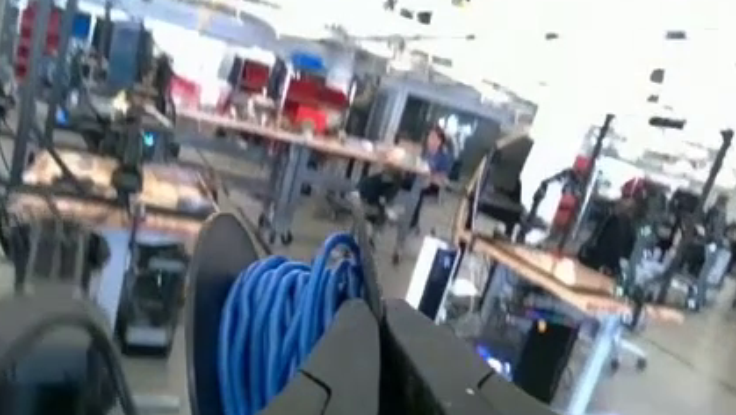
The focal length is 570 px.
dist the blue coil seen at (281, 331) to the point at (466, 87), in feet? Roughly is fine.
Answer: That's roughly 18 feet.
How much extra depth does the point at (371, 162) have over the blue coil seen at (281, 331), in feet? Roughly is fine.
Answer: 15 feet behind.
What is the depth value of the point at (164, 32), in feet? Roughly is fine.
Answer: I'd say 16 feet.
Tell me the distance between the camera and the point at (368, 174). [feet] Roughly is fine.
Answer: Maybe 16 feet.
